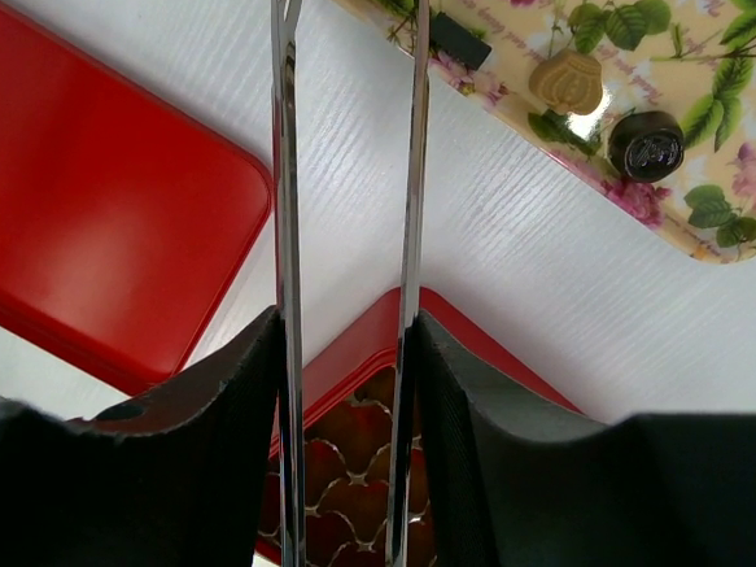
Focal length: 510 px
Operator: Quick check: is the hand left or right of the chocolate located at [646, 145] in the frame?
Robot: left
Operator: which direction does the floral tray located at [672, 16] need to be dragged to reach the brown gridded insert located at [349, 440], right or left?
Robot: left
Operator: Hey, if I nudge the gripper 20 centimetres forward, are the fingertips going to end up past the chocolate located at [646, 145]? Return a boolean.
Robot: true
Operator: To place the chocolate located at [646, 145] at the brown gridded insert located at [349, 440], would a person move it down or up in the picture?
Robot: down
Operator: Will moving the gripper forward by 3 centimetres undershoot the brown gridded insert located at [349, 440] at the fingertips? Return a boolean.
Robot: false
Operator: For moving the floral tray located at [672, 16] to the brown gridded insert located at [349, 440], state the direction in the image: up or down.
Robot: down
